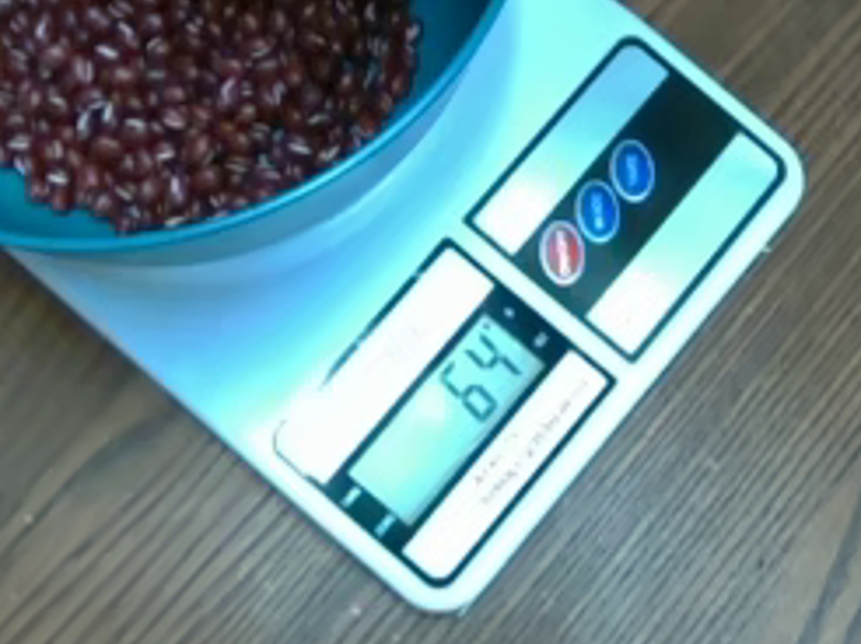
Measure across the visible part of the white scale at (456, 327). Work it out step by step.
Physical span ≈ 15.1 cm
Edge pixels: (233, 445), (619, 6)
Apparent span = √((619 − 233)² + (445 − 6)²) = 585 px
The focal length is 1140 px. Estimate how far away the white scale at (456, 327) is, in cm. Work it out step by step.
Depth = focal length × physical span / apparent span = 1140 × 15.1 / 585 = 29.4 cm
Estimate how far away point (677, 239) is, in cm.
29.0
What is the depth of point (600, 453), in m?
0.294
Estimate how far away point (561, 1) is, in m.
0.299
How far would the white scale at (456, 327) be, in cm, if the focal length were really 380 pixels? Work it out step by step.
Depth = focal length × physical span / apparent span = 380 × 15.1 / 585 = 9.8 cm
